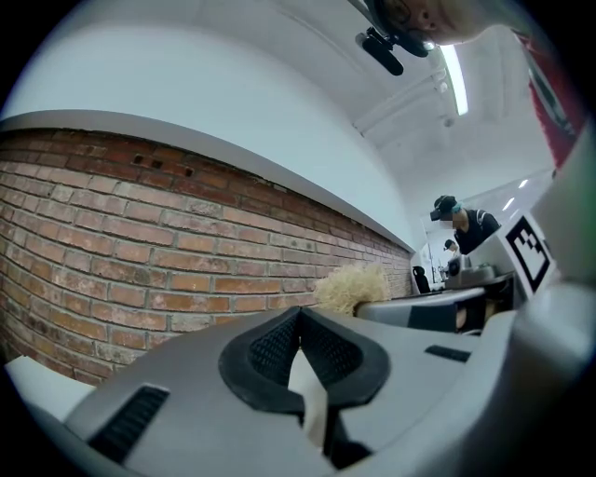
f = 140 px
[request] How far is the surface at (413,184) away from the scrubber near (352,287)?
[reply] 3.580 metres
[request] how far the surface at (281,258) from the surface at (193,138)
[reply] 0.525 metres
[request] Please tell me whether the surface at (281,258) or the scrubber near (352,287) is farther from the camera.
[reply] the surface at (281,258)
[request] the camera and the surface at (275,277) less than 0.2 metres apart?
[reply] no
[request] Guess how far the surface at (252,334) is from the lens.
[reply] 0.064 metres
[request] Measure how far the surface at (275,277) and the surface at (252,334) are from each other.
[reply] 0.466 metres
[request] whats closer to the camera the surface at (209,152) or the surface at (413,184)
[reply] the surface at (209,152)
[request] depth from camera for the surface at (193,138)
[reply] 0.320 metres
